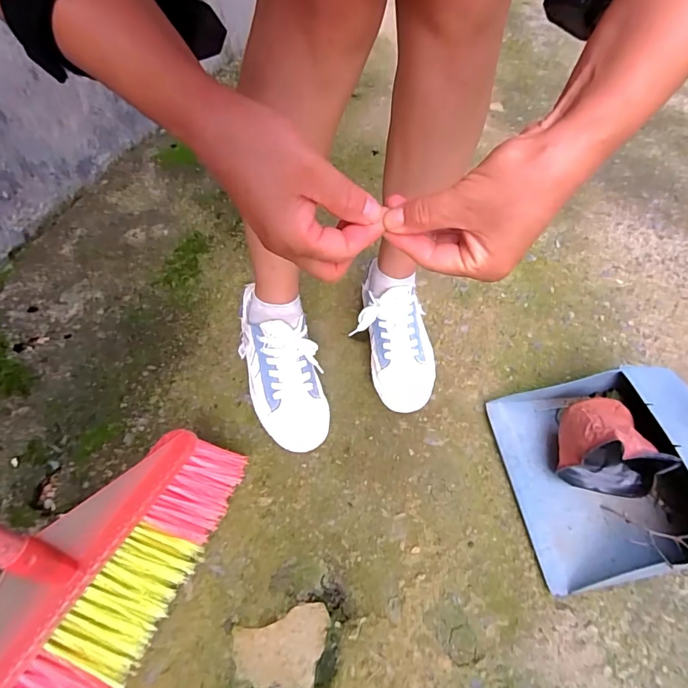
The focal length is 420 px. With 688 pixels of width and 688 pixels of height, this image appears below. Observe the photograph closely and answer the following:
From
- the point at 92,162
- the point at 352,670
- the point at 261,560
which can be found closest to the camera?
the point at 352,670

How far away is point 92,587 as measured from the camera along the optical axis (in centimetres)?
38.9

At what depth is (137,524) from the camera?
1.361 ft

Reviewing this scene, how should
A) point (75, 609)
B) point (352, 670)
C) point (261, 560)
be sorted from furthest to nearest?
point (261, 560) > point (352, 670) > point (75, 609)

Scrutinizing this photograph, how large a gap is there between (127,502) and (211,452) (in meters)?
0.09

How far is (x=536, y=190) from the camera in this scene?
0.722 ft

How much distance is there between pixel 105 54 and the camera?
220mm

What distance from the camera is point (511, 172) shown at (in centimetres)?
22.1

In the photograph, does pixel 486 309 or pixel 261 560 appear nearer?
pixel 261 560

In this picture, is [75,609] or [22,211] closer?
[75,609]

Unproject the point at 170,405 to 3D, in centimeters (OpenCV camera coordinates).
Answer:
(-23.9, 8.5, 59.8)

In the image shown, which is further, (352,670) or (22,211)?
(22,211)

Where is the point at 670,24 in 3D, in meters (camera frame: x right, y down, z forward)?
(0.149, -0.146, 0.187)

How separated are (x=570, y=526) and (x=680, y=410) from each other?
197 mm

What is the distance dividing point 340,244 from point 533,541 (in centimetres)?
43.5

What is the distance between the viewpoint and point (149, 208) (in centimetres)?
81.7

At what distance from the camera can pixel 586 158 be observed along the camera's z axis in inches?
8.26

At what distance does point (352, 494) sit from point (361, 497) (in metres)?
0.01

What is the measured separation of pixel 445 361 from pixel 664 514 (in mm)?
335

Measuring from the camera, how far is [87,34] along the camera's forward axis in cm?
21.9

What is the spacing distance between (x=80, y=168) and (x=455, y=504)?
846 millimetres

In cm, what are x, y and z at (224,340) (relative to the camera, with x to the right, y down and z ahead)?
(-18.4, -0.5, 66.9)

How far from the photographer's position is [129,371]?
2.032 feet
